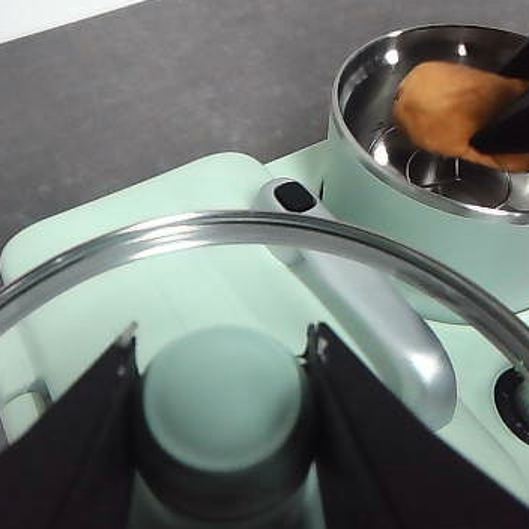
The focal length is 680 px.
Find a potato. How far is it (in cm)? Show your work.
Position in the image: (451, 110)
Edges: (466, 159), (488, 72)
Span in pixels = sqrt((488 - 466)^2 + (159 - 72)^2) = 90 px
Actual span: about 4.8 cm
Distance from the camera = focal length * actual span / span in pixels = 680 * 4.8 / 90 = 36.3 cm
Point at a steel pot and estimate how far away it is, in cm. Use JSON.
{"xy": [466, 223], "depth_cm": 32.6}
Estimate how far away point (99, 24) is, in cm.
67.8
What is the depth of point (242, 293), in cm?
35.1
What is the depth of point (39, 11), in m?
0.659
